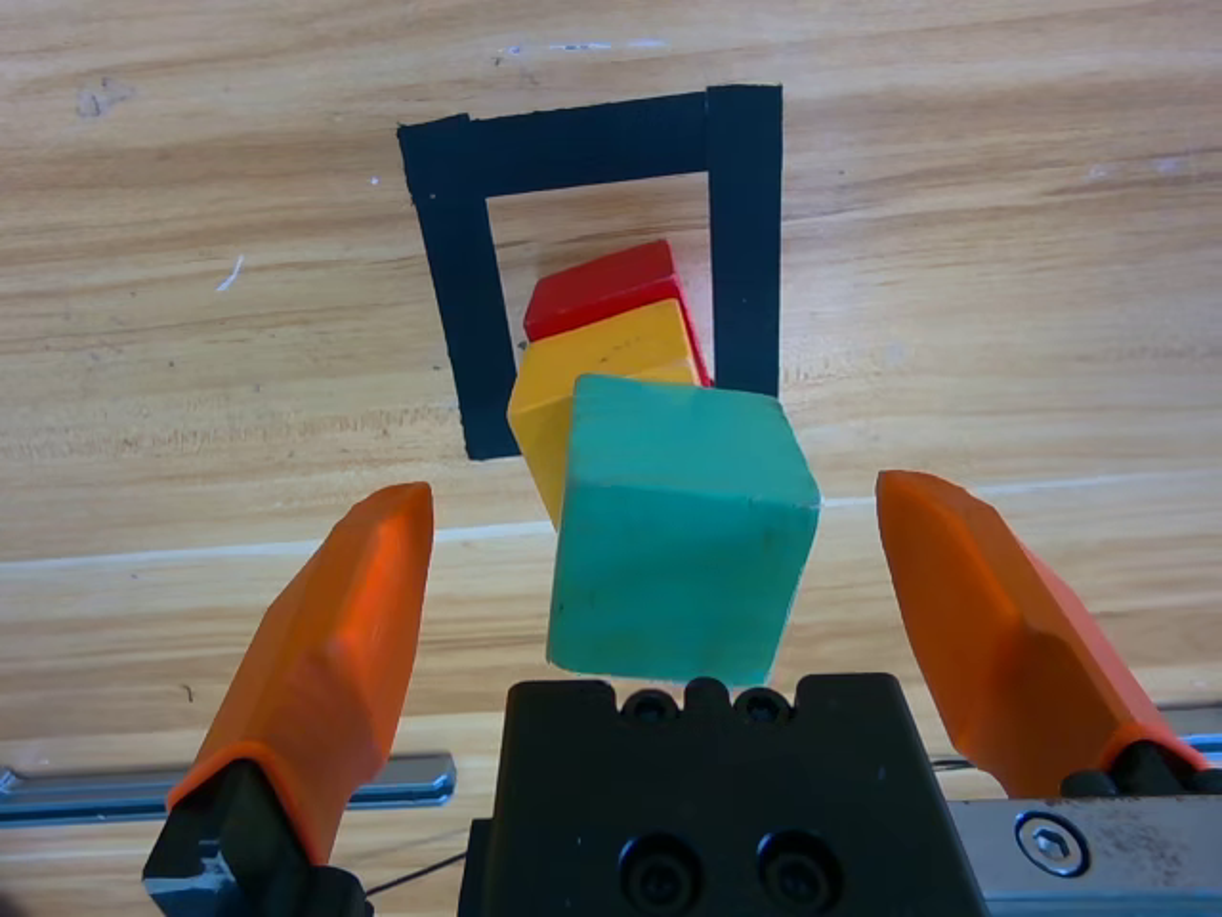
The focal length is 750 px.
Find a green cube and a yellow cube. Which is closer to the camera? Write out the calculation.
Green cube: pixel (690, 516), depth ≈ 11.4 cm
Yellow cube: pixel (642, 342), depth ≈ 16.1 cm
Depths: 11.4 < 16.1
Closer to the camera: green cube
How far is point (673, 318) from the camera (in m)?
0.169
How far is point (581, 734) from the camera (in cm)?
7.3
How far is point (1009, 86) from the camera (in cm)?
19.4
